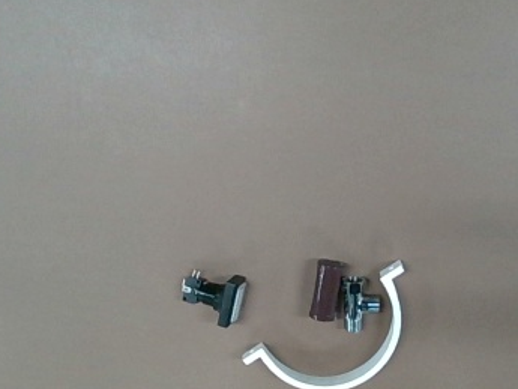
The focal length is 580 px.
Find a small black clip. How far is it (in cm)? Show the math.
Pixel: (219, 295)
Edge pixels: (182, 296), (242, 302)
Apparent span = √((242 − 182)² + (302 − 296)²) = 60 px
Actual span ≈ 6.5 cm
Depth = focal length × actual span / apparent span = 580 × 6.5 / 60 = 62.8 cm
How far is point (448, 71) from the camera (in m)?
0.579
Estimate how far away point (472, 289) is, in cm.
62.4
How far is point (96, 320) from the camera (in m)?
0.645
